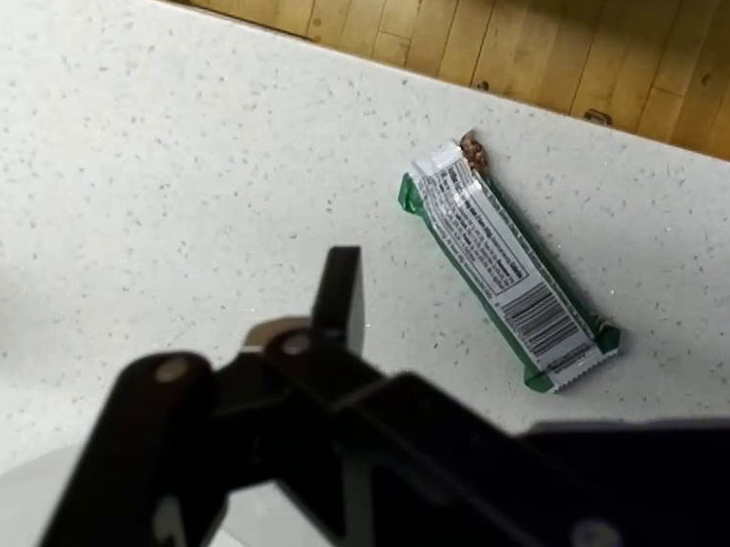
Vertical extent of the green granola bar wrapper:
2.5 cm
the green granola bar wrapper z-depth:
34.2 cm
